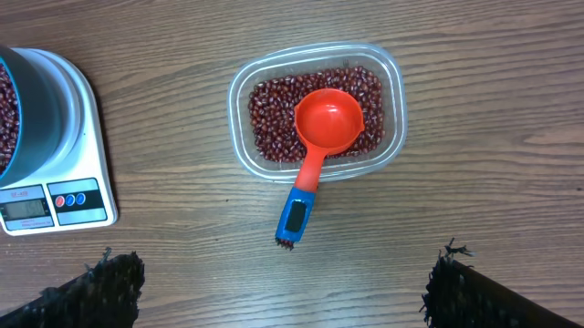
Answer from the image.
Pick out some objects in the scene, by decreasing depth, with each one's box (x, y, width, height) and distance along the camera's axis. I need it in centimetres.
white digital kitchen scale: [0, 48, 118, 188], 35.7 cm
blue bowl: [0, 46, 62, 142], 28.4 cm
red spoon: [276, 88, 88, 161], 28.3 cm
clear plastic container: [227, 42, 181, 141], 26.6 cm

